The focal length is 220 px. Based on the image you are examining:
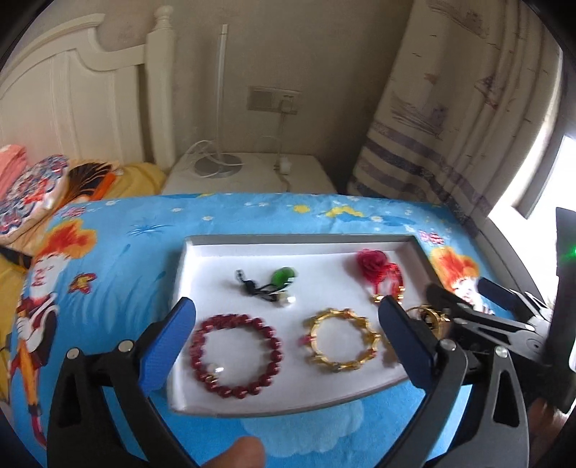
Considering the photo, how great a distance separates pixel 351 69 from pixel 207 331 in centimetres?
84.7

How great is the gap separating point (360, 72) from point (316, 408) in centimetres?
89.4

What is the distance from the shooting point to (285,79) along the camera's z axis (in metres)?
0.606

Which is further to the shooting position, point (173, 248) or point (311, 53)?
point (311, 53)

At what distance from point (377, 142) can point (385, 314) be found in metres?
0.578

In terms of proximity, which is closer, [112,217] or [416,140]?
[112,217]

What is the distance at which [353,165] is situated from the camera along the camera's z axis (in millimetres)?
887

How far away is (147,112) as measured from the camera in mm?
551

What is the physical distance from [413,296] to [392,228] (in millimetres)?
127

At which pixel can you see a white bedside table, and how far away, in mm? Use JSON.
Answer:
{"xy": [248, 176], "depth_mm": 648}

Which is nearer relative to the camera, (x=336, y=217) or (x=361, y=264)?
(x=361, y=264)

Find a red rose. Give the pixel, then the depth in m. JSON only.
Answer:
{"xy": [373, 261], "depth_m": 0.244}

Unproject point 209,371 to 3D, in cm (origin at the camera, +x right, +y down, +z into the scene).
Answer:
(-6.3, 10.9, 14.8)

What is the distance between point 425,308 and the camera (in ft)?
0.689

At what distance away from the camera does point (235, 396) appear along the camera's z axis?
138mm

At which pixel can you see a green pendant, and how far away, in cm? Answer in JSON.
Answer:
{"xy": [284, 277], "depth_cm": 23.1}

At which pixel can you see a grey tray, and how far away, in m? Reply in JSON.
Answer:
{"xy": [295, 240], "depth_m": 0.250}

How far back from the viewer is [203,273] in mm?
221

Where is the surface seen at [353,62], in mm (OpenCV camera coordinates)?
(233, -609, 576)

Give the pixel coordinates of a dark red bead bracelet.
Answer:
(202, 335)

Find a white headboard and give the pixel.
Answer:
(72, 97)

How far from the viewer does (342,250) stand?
0.888 ft

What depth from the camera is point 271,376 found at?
0.513 feet
